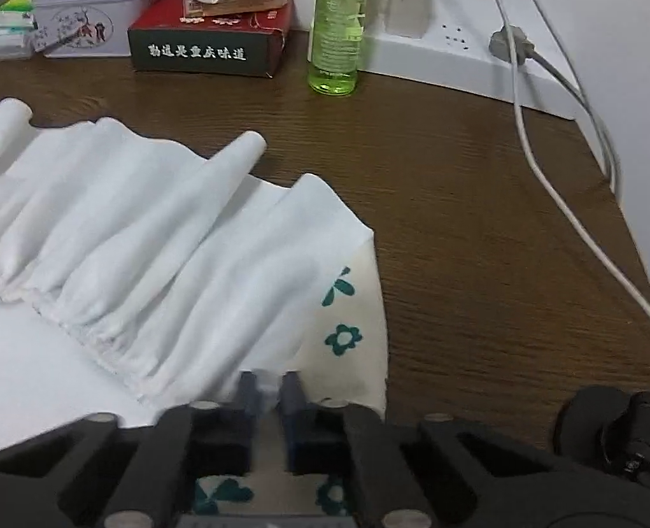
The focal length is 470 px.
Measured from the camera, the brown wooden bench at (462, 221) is 25.0 centimeters away.
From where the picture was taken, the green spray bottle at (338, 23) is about 28.6 centimeters away.
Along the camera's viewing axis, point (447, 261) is 23.0 centimeters out.
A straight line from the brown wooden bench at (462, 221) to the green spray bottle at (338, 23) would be 15.1 centimeters long.
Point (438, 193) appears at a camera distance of 26.2 centimeters.
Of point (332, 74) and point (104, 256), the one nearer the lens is point (104, 256).
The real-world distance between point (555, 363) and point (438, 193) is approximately 11.3 centimeters.
